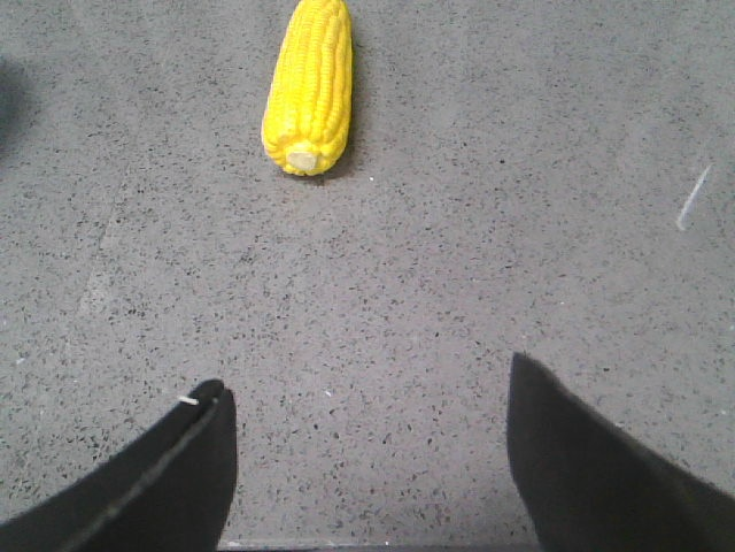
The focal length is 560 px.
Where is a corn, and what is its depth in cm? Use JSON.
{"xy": [304, 129], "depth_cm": 32.1}
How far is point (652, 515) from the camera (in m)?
0.066
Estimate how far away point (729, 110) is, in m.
0.383
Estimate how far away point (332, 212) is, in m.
0.337
